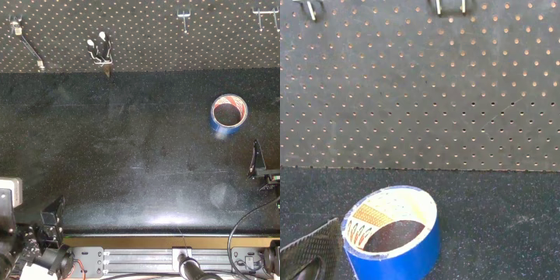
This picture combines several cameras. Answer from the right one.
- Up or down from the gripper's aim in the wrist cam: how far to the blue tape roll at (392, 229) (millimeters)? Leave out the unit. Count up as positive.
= -154
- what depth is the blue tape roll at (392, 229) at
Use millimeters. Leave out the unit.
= 294
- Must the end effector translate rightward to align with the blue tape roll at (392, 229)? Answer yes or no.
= No
